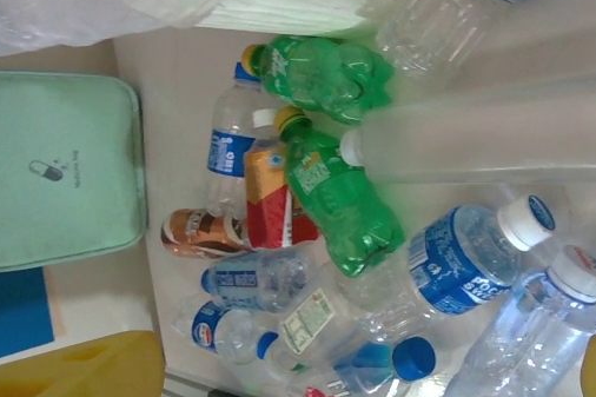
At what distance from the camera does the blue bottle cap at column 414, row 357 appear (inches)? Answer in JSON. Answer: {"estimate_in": 13.6}
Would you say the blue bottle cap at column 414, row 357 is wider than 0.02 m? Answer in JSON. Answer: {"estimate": true}
